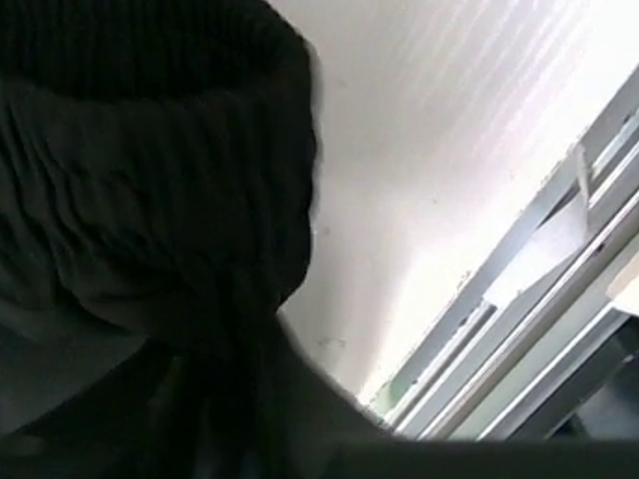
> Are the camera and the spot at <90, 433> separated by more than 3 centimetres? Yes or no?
Yes.
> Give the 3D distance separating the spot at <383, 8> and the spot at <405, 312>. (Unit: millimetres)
About 89 millimetres apart.
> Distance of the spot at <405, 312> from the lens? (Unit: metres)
Around 0.205 metres.
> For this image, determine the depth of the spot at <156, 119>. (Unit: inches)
I'd estimate 4.9 inches.
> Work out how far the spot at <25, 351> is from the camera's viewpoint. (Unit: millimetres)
The depth is 153 millimetres.
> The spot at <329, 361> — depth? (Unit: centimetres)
21.3 centimetres from the camera.
